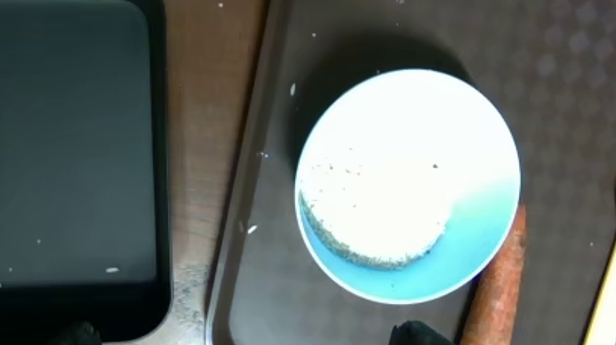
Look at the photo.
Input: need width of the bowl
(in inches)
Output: 4.6 inches.
